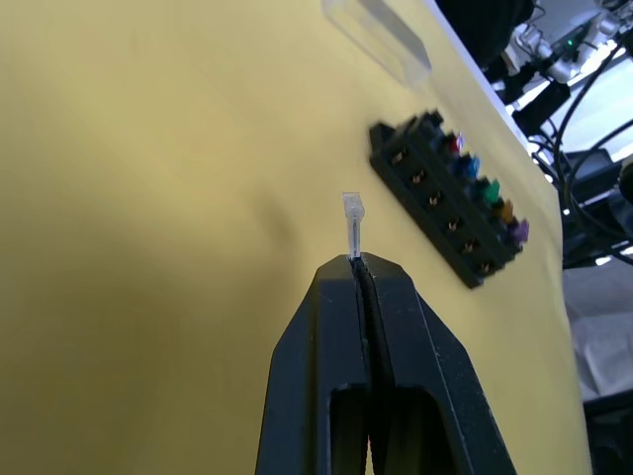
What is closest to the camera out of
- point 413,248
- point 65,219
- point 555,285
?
point 65,219

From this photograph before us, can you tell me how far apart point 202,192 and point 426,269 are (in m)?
0.13

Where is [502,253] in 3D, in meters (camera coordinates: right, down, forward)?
(0.102, 0.010, 0.213)

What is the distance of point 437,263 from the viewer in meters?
0.21

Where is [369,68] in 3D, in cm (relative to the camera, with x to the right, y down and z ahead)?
(3.4, -11.3, 26.2)

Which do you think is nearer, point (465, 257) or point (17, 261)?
point (17, 261)

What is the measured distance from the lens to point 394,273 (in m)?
0.08

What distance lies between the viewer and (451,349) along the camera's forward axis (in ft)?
0.21

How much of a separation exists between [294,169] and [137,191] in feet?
0.21

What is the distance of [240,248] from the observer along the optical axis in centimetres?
11.6

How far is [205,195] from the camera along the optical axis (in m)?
0.12

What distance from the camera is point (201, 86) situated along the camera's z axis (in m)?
0.14

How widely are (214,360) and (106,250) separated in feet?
0.12

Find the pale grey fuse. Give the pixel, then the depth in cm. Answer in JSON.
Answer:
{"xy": [353, 210], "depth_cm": 10.9}

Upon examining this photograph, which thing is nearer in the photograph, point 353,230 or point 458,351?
point 458,351

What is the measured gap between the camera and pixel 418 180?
0.21 m

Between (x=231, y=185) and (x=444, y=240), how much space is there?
0.14 m

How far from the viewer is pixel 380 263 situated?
3.31 inches
